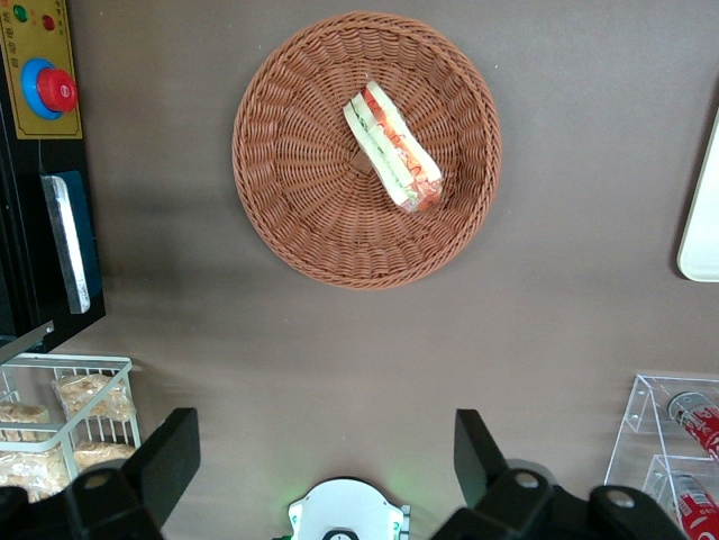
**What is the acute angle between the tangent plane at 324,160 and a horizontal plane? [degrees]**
about 5 degrees

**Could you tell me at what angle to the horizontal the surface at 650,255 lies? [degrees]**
about 0 degrees

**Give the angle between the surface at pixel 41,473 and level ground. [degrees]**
about 7 degrees

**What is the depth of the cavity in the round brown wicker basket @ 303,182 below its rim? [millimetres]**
about 46 mm

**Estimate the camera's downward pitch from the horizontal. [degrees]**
about 71 degrees

